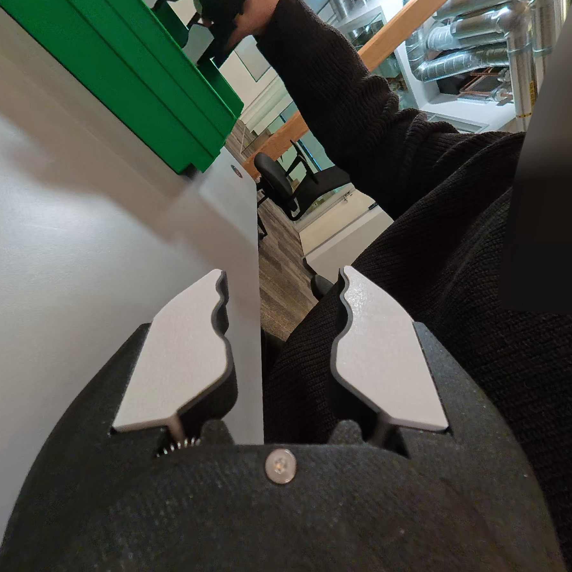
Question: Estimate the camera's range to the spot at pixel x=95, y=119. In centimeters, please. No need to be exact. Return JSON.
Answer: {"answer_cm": 26}

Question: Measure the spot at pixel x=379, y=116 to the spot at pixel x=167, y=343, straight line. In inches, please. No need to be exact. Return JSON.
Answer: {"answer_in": 18}

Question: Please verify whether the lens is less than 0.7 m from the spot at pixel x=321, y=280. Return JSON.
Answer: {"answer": true}

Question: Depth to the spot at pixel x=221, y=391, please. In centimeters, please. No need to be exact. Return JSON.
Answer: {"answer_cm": 7}

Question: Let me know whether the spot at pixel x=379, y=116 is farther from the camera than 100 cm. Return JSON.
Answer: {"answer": false}

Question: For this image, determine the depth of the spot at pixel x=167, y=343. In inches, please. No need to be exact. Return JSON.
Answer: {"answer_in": 3}

